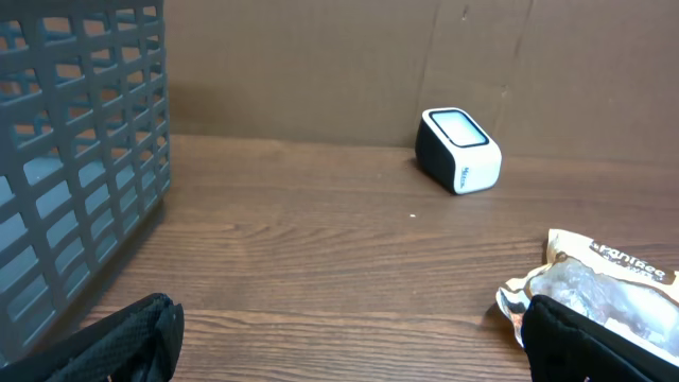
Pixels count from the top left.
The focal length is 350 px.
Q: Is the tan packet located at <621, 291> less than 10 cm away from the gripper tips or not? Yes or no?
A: No
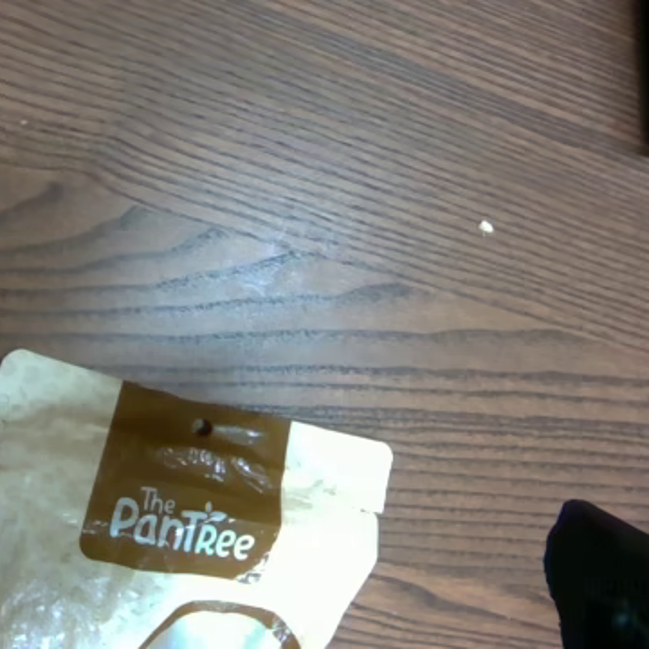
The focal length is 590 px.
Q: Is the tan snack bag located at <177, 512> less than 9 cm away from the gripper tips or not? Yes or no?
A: No
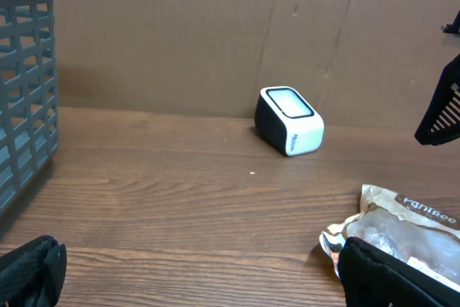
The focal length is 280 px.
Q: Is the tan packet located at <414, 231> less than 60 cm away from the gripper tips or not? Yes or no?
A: Yes
